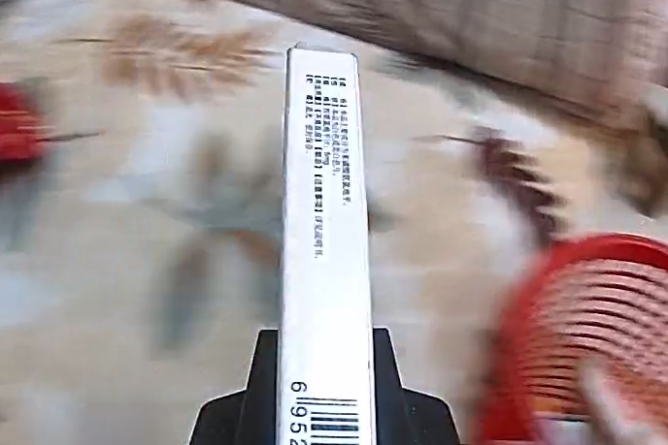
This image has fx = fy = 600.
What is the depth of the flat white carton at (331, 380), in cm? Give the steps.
Real size: about 1.4 cm
Edges: (276, 379), (374, 381)
Size in pixels = sqrt((374 - 276)^2 + (381 - 379)^2) = 98 px
Depth = focal length * real size / size in pixels = 600 * 1.4 / 98 = 8.6 cm
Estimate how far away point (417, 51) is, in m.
0.492
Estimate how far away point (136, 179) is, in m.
0.341
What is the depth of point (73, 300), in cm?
27.1
